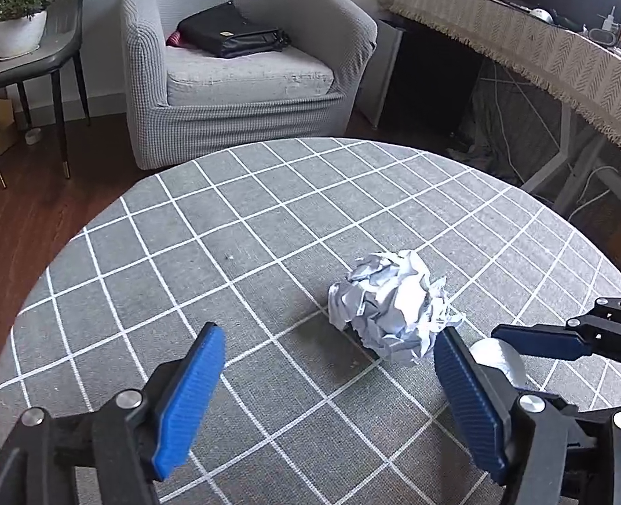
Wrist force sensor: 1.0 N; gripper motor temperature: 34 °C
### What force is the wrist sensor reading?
1.0 N

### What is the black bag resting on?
The seat of the armchair

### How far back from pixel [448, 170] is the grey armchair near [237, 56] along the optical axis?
607 millimeters.

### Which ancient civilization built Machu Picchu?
The Inca built Machu Picchu in the 15th century.

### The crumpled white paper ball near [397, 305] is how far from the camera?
156 millimeters.

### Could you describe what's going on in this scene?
Dark gripper fingers with blue pads reach over a round table covered in a grey cloth with white grid lines, where a crumpled ball of paper sits. Behind the table are a grey armchair, a potted plant and a desk with a fringed cover, all on a dark reddish-brown floor.

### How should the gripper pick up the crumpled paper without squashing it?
Close the fingers gently around its sides and stop as soon as they have a light hold.

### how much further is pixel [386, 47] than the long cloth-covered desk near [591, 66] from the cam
718 millimeters.

